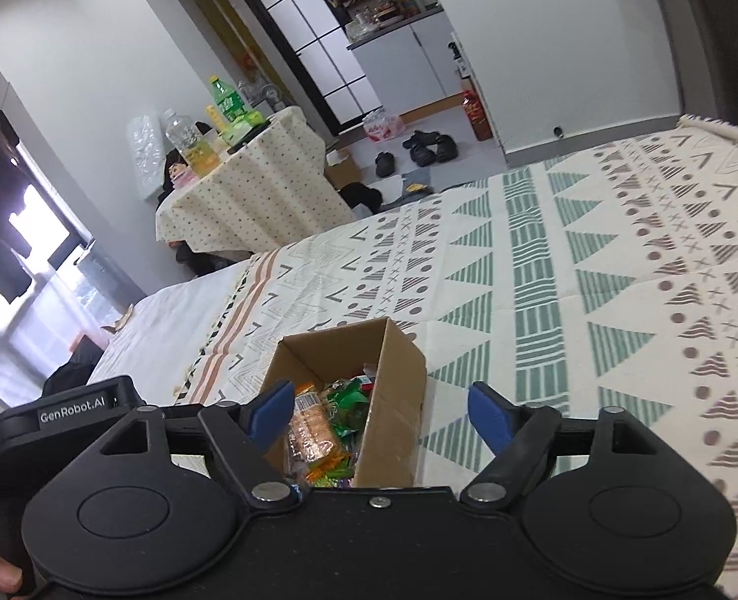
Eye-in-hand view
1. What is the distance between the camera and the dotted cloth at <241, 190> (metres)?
~0.904 m
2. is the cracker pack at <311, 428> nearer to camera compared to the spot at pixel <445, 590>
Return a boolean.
false
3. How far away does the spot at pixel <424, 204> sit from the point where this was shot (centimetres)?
~67.2 cm
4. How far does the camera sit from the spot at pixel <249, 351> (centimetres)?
~63.3 cm
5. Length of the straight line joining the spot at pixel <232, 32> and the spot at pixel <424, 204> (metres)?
~3.128 m
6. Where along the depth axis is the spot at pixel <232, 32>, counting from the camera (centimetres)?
~245.4 cm
